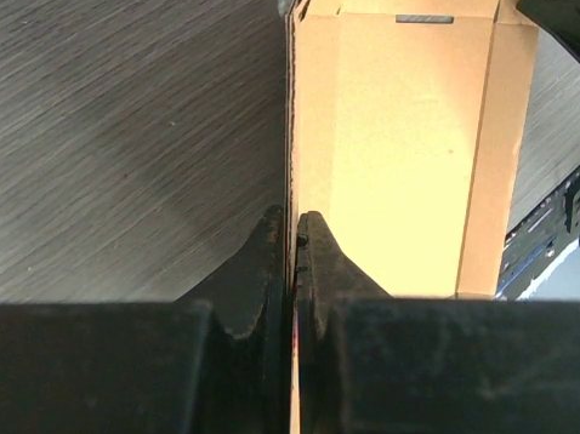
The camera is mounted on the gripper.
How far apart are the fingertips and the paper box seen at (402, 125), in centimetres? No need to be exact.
16 centimetres.
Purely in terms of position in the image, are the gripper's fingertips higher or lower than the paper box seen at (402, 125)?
Lower.
